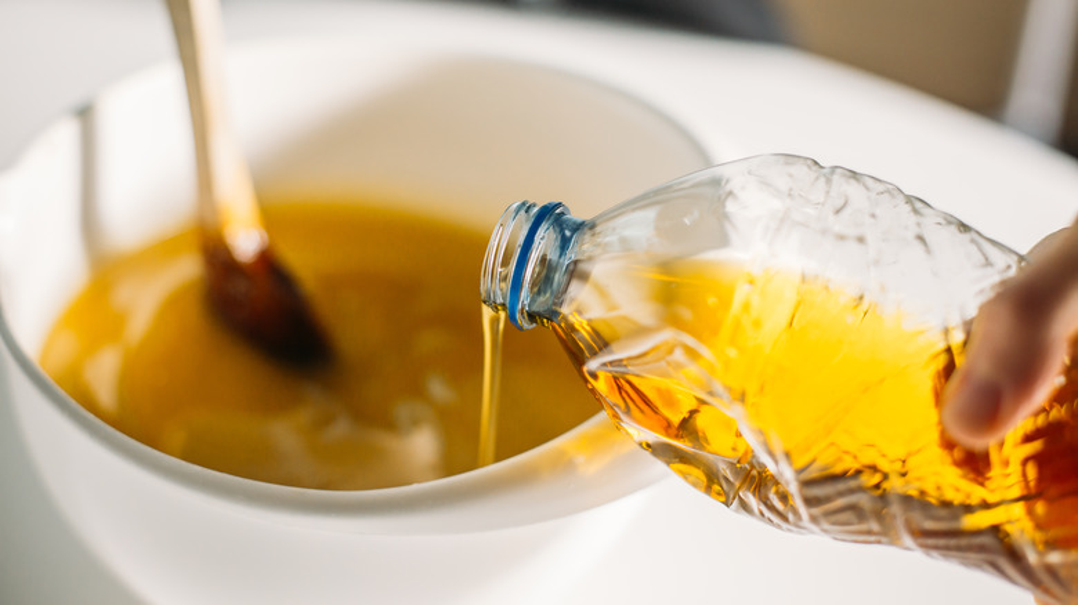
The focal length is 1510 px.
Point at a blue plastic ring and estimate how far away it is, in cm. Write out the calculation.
Position in the image: (524, 261)
Edge pixels: (509, 319), (543, 205)
Size in the image = sqrt((543 - 509)^2 + (319 - 205)^2) = 119 px
Real size: about 2.7 cm
Distance = focal length * real size / size in the image = 1510 * 2.7 / 119 = 34.3 cm
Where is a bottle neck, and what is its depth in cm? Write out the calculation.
Position in the image: (530, 261)
Edge pixels: (510, 321), (547, 203)
Size in the image = sqrt((547 - 510)^2 + (321 - 203)^2) = 124 px
Real size: about 2.8 cm
Distance = focal length * real size / size in the image = 1510 * 2.8 / 124 = 34.1 cm
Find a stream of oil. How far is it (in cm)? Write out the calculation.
Position in the image: (491, 381)
Edge pixels: (487, 464), (494, 310)
Size in the image = sqrt((494 - 487)^2 + (464 - 310)^2) = 154 px
Real size: about 4.0 cm
Distance = focal length * real size / size in the image = 1510 * 4.0 / 154 = 39.2 cm
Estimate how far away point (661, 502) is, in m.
0.379
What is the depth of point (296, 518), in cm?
29.0
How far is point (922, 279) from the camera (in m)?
0.337
